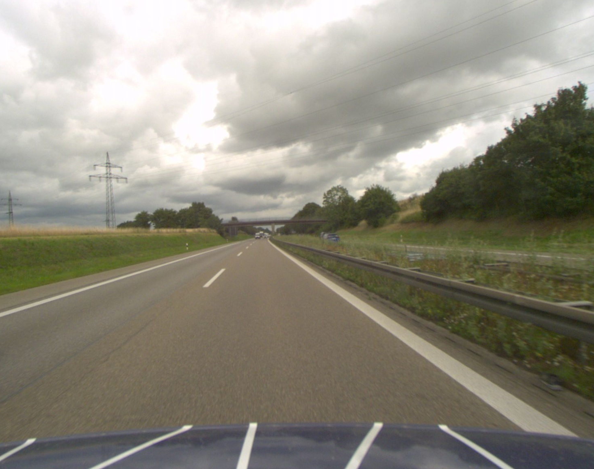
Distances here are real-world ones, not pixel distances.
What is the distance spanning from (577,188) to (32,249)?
32.4 m

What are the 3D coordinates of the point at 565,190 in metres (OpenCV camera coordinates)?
(18.28, -3.01, 28.29)

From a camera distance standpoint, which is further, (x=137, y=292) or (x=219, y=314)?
(x=137, y=292)

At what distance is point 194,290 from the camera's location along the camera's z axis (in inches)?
429

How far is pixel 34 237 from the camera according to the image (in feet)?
70.7

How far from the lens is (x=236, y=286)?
1192cm

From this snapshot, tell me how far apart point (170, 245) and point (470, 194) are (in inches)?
1298

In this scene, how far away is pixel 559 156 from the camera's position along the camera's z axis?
26916 millimetres

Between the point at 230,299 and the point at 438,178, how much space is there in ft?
145

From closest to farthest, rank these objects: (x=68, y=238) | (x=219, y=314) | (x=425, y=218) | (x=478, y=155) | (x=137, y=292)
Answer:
1. (x=219, y=314)
2. (x=137, y=292)
3. (x=68, y=238)
4. (x=478, y=155)
5. (x=425, y=218)

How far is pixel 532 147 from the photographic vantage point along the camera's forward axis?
27.6 m

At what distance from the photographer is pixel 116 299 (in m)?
9.53

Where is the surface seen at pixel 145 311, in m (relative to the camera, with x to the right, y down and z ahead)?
(-3.49, 1.75, 7.99)

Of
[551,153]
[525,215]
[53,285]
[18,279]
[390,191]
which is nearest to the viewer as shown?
[53,285]

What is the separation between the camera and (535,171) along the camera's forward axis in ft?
92.8

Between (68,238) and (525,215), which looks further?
(525,215)

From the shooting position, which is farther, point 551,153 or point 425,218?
point 425,218

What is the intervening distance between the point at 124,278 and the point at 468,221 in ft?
117

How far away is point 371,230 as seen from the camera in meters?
70.3

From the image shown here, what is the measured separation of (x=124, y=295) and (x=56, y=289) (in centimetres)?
378

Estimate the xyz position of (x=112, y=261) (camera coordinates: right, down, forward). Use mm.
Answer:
(-12745, 1871, 23798)

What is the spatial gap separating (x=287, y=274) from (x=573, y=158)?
21283 mm

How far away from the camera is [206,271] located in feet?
54.7
